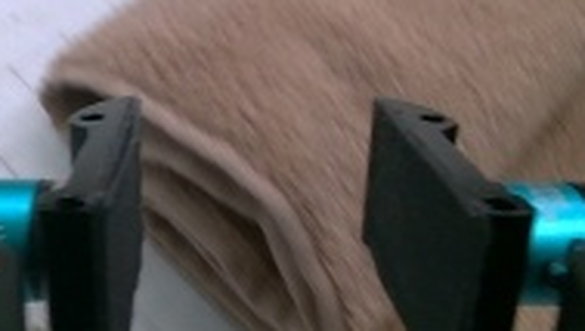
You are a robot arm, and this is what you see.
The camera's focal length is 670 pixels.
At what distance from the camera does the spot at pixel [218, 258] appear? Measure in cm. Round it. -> ~15 cm.
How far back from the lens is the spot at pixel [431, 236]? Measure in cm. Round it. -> ~9 cm.
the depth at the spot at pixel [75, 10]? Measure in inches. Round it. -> ~8 in.
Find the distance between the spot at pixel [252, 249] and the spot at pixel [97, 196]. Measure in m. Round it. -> ~0.08 m.
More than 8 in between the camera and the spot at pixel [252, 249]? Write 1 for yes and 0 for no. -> 0
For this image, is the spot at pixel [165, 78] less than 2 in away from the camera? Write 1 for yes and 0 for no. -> 0
